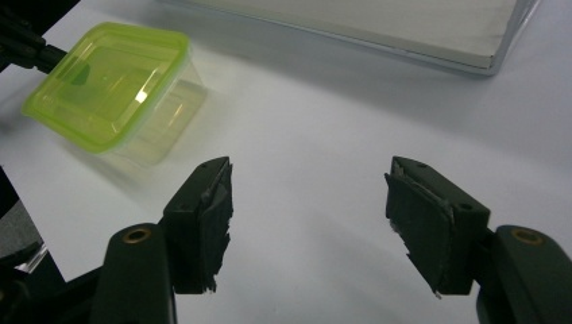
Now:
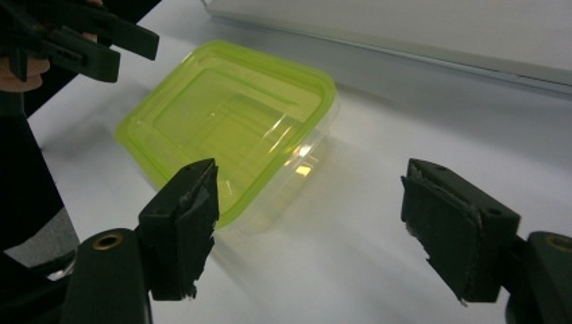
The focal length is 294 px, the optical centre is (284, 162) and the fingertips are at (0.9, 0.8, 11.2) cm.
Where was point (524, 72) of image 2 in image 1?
[417, 49]
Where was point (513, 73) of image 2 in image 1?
[405, 49]
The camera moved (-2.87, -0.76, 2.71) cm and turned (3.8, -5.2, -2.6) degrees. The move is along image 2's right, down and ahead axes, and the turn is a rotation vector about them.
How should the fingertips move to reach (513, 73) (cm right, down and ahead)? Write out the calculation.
Same point in image 1: (405, 49)
Lens distortion: small
Corrected for the turn = (405, 49) rotated by (-3.8, 5.2, 2.6) degrees = (439, 73)
Disparity in x = 439 - 513 = -74 px
Pixels from centre = 439 - 284 = 155 px
Depth = (focal length * move right - pixels from centre * move ahead) / disparity = (294 * (-2.87) - 155 * 2.71) / (-74) = (-843.78 - 420.05) / (-74) = -1263.83 / (-74) = 17.1 cm
Right of the camera ~ 13.5 cm
Down from the camera ~ -5.2 cm
Offset = (right, down, depth) - fingertips = (13.5, -5.2, 17.1) - (0.9, 0.8, 11.2) = (12.6, -6.0, 5.9) cm
Between the fingers? no
